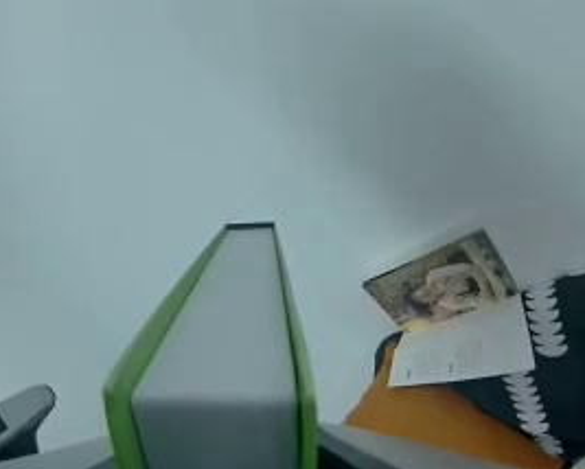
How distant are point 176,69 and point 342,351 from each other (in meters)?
0.648

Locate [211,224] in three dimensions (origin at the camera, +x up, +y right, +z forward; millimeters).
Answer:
(22, -167, 676)

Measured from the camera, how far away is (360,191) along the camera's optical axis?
516 mm

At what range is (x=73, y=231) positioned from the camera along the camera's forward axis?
925mm

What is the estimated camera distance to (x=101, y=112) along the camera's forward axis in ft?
2.108

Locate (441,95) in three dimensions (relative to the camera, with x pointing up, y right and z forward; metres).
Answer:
(0.178, 0.193, 0.407)

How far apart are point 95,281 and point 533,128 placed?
3.989ft

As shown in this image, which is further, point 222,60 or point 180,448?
point 222,60

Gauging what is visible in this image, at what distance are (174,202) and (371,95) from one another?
45.2 cm

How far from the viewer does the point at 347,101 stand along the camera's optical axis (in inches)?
18.07

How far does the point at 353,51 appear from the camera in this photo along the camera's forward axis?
422 mm

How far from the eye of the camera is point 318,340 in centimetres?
71.3

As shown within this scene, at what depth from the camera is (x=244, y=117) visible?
0.530m

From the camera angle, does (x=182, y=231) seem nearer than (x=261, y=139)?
No

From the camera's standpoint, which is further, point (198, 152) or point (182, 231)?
point (182, 231)

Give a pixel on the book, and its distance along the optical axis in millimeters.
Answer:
(224,421), 63 millimeters

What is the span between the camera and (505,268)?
0.454 m

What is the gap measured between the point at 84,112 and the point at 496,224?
837mm
